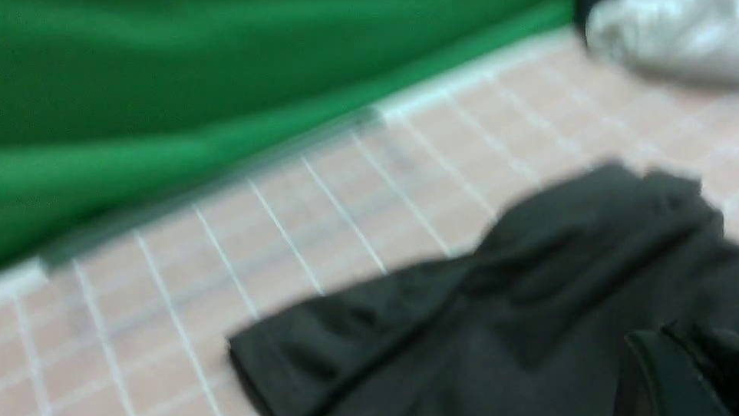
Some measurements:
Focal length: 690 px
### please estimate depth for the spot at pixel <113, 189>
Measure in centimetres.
55.1 cm

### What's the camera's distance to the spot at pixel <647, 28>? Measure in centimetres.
59.8 cm

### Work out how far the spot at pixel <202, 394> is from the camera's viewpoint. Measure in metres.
0.453 m

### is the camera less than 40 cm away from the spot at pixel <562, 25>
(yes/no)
No

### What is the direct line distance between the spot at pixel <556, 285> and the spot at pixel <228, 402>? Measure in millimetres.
218 mm

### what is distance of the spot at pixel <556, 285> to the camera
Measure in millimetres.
411 mm

